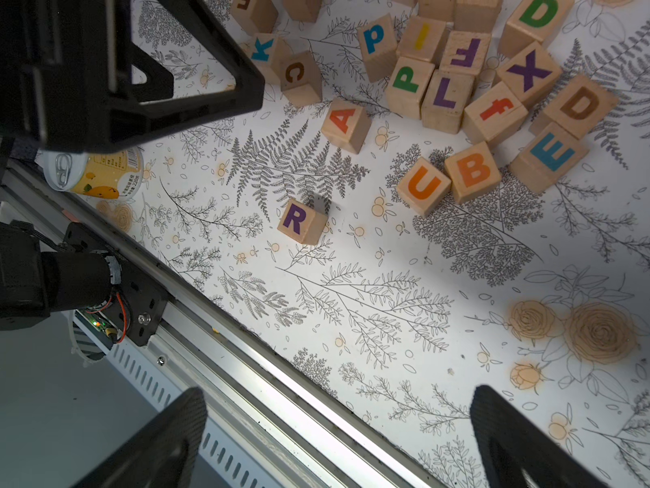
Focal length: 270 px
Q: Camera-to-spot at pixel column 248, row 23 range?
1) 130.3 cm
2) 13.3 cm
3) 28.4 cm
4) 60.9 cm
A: 3
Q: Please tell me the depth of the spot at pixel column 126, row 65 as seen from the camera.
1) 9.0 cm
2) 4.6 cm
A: 1
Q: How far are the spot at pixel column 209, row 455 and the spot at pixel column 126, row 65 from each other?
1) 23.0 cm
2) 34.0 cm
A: 2
